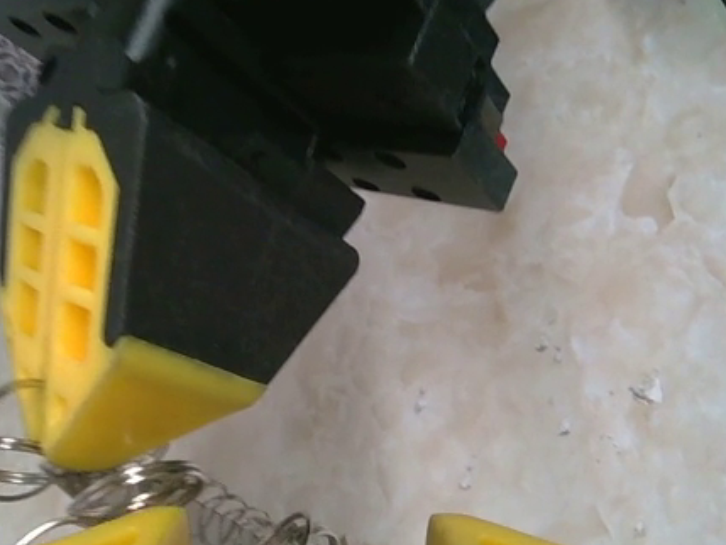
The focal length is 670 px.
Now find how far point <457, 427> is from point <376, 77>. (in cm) Just about 27.7 cm.
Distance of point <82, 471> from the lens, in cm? Point <82, 471> sits about 12.9 cm away.
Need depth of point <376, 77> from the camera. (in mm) The camera is 106 mm from point <376, 77>.
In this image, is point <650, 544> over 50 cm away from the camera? no
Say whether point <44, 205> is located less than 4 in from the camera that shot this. no
